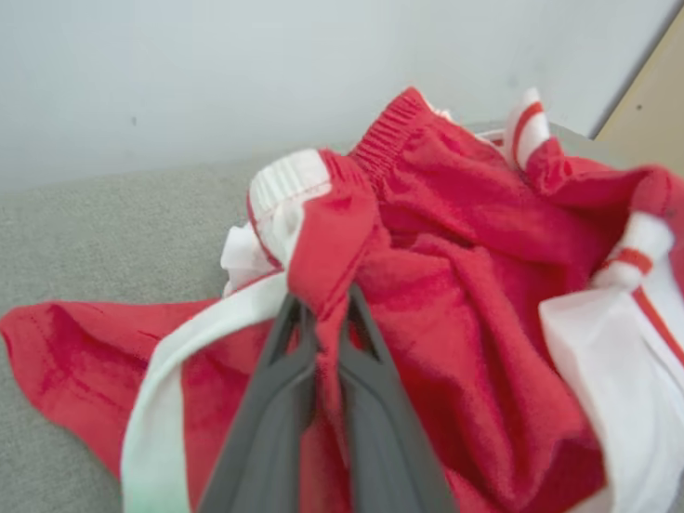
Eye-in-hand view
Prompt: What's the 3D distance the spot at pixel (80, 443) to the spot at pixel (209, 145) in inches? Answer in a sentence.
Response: Going straight from the spot at pixel (80, 443) to the spot at pixel (209, 145) covers 17.1 in.

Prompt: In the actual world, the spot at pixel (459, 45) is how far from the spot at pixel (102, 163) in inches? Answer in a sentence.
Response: The vector from the spot at pixel (459, 45) to the spot at pixel (102, 163) has a length of 19.9 in.

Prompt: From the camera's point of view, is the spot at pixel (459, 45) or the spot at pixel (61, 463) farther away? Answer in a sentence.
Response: For the spot at pixel (61, 463) versus the spot at pixel (459, 45), the deeper object is the spot at pixel (459, 45).

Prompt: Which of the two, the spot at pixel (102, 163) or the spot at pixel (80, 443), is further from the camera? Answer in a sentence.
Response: Of the pair the spot at pixel (102, 163) and the spot at pixel (80, 443), the one farther out is the spot at pixel (102, 163).

